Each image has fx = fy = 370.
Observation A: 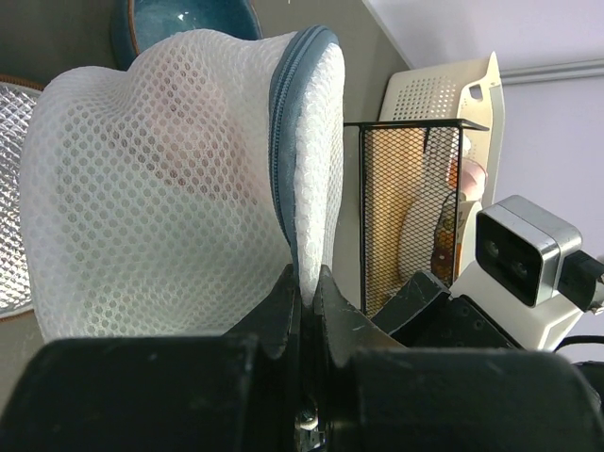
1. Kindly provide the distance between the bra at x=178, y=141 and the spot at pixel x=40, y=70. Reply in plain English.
The actual distance between the bra at x=178, y=141 and the spot at pixel x=40, y=70 is close to 20.1 cm.
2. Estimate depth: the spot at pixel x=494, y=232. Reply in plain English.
By my estimate, the spot at pixel x=494, y=232 is 18.2 cm from the camera.
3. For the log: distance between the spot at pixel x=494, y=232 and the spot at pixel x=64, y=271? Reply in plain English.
distance from the spot at pixel x=494, y=232 to the spot at pixel x=64, y=271 is roughly 18.9 cm
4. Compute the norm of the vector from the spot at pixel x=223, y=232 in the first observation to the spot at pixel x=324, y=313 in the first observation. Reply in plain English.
The actual distance between the spot at pixel x=223, y=232 in the first observation and the spot at pixel x=324, y=313 in the first observation is close to 7.5 cm.
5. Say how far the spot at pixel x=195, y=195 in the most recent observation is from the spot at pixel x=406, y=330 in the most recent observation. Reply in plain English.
The direct distance between the spot at pixel x=195, y=195 in the most recent observation and the spot at pixel x=406, y=330 in the most recent observation works out to 12.8 cm.
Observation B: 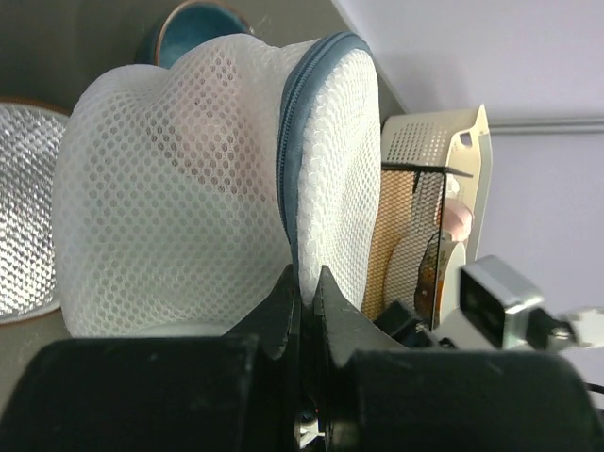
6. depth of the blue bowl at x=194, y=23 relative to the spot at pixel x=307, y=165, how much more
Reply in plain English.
The extra depth of the blue bowl at x=194, y=23 over the spot at pixel x=307, y=165 is 22.3 cm.
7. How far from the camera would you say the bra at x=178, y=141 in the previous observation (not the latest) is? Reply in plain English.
The bra at x=178, y=141 in the previous observation (not the latest) appears at a camera distance of 14.5 cm.
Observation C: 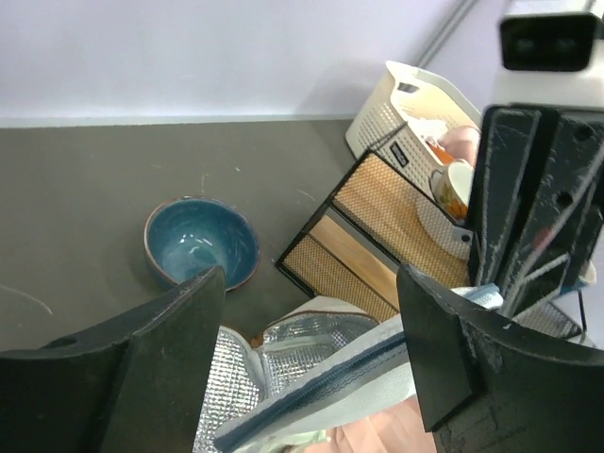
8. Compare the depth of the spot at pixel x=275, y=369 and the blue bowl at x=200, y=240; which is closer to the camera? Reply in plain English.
In this photo, of the spot at pixel x=275, y=369 and the blue bowl at x=200, y=240, the one closer to the camera is the spot at pixel x=275, y=369.
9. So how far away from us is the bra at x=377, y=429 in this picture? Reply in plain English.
The distance between the lens and the bra at x=377, y=429 is 39.5 cm.
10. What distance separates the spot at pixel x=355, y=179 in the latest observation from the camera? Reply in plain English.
By my estimate, the spot at pixel x=355, y=179 in the latest observation is 41.9 cm from the camera.
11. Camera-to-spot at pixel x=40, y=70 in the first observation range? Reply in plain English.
Looking through the camera, the spot at pixel x=40, y=70 in the first observation is about 26.3 cm away.
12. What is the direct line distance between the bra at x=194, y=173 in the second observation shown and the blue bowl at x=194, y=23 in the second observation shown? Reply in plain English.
distance from the bra at x=194, y=173 in the second observation shown to the blue bowl at x=194, y=23 in the second observation shown is roughly 26.7 cm
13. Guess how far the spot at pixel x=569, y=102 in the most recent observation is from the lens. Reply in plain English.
Along the camera's viewing axis, the spot at pixel x=569, y=102 in the most recent observation is 19.2 cm out.
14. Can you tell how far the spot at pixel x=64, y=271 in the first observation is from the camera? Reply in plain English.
The distance from the camera to the spot at pixel x=64, y=271 in the first observation comes out to 13.5 cm.
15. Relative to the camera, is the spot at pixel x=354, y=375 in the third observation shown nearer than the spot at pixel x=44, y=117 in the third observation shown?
yes
